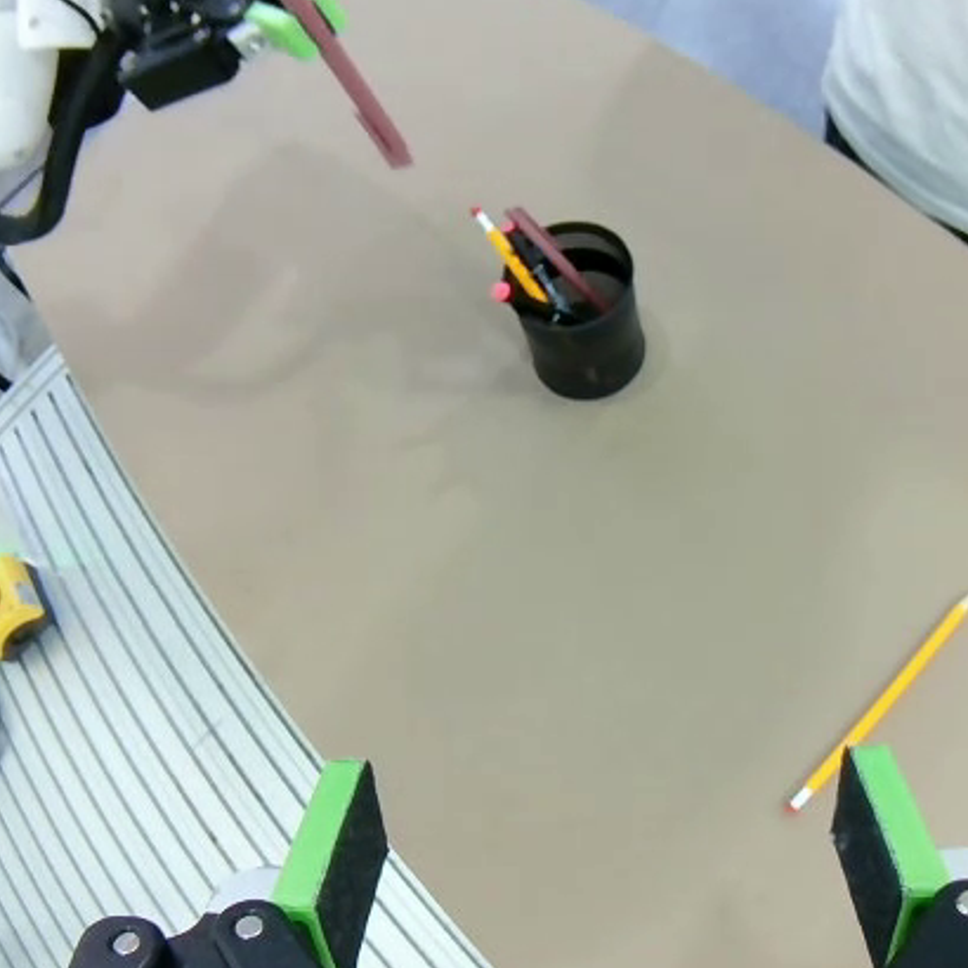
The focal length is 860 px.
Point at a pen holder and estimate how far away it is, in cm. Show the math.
Location: (586, 355)
Edges: (561, 223), (587, 398)
Size in the image = √((587 − 561)² + (398 − 223)²) = 177 px
Real size ≈ 12.1 cm
Distance = focal length × real size ÷ size in the image = 860 × 12.1 ÷ 177 = 58.8 cm
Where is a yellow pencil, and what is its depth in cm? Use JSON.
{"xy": [955, 617], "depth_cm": 51.5}
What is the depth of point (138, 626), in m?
0.734
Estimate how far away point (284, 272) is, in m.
0.668
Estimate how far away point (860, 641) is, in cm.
52.3
